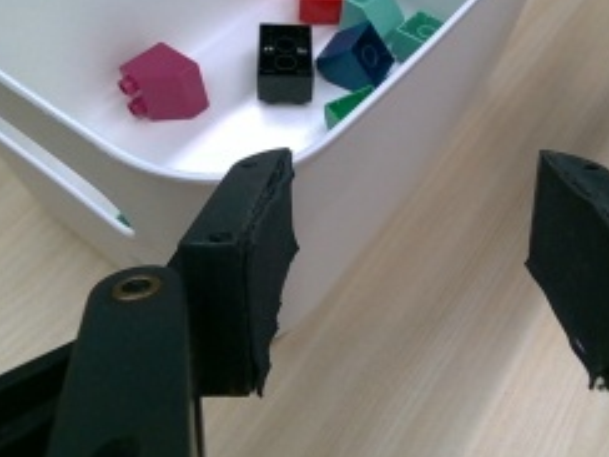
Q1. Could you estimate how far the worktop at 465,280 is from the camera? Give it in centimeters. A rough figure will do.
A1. ~28 centimeters.

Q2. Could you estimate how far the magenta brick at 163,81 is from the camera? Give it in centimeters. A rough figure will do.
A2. ~29 centimeters.

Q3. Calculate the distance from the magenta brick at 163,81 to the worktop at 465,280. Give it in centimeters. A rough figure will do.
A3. ~19 centimeters.

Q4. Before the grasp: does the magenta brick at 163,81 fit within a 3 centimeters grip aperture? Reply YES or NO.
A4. NO.

